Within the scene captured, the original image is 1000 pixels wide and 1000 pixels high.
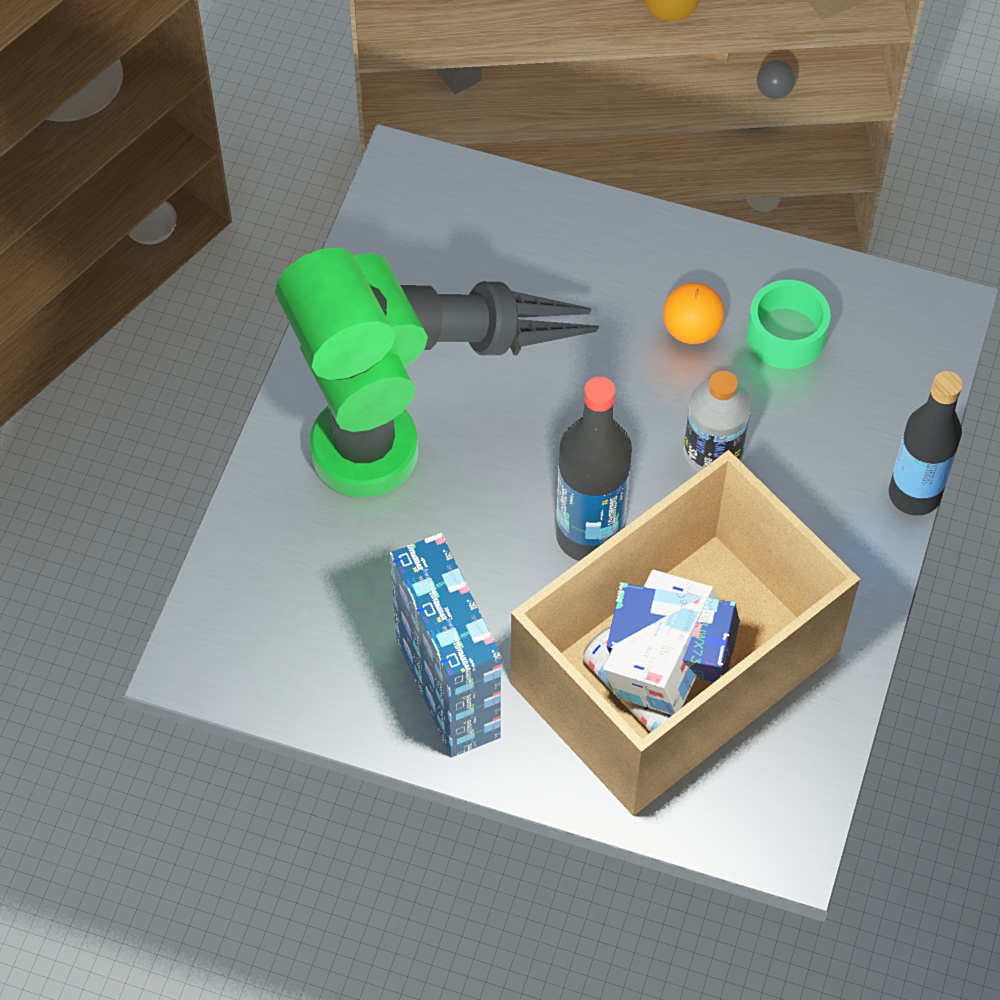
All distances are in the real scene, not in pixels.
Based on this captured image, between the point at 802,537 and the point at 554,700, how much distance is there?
30.9 cm

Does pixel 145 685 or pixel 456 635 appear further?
pixel 145 685

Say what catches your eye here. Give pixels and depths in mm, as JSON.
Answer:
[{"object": "box", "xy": [446, 644], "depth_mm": 2474}]

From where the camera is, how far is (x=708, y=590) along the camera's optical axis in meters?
2.57

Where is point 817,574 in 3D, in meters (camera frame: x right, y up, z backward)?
(0.333, -0.078, -2.603)

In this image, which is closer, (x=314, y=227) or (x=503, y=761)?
(x=503, y=761)

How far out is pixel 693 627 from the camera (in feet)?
8.38

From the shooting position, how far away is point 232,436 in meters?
3.75

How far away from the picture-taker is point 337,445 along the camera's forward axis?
2762 millimetres

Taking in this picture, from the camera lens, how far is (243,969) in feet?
10.94

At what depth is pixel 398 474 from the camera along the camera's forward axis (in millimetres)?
2769

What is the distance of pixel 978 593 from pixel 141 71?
1.44 m

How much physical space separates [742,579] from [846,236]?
132.1cm

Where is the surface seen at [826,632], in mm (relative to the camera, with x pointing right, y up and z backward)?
(343, -139, -2604)

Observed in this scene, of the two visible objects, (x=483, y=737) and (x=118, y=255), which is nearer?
(x=483, y=737)

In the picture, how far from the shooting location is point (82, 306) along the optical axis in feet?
12.65

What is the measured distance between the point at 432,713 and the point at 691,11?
124.8 cm

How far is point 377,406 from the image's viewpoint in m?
2.65
